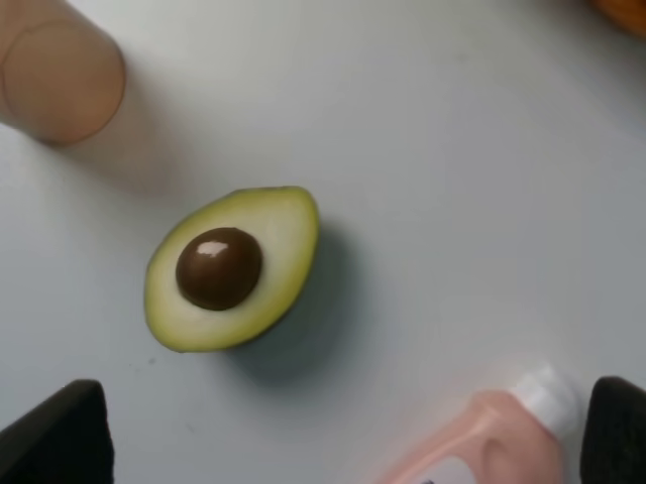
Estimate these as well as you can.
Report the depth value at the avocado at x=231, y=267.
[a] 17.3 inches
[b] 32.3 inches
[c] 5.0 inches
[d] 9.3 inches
[d]
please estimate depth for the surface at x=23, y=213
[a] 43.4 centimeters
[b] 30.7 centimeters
[b]
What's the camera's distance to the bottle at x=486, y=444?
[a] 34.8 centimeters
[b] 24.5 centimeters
[b]
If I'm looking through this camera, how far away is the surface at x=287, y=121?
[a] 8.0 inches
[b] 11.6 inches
[b]
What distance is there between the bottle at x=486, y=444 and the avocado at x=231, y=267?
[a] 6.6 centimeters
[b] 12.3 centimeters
[b]
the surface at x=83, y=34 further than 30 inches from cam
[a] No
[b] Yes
[a]
